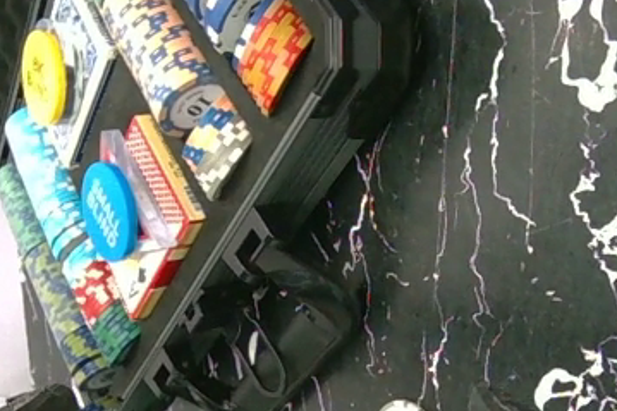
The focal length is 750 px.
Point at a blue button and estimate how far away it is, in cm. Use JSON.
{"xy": [110, 208], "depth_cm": 36.2}
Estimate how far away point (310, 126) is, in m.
0.284
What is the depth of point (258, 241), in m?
0.334
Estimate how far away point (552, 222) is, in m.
0.266
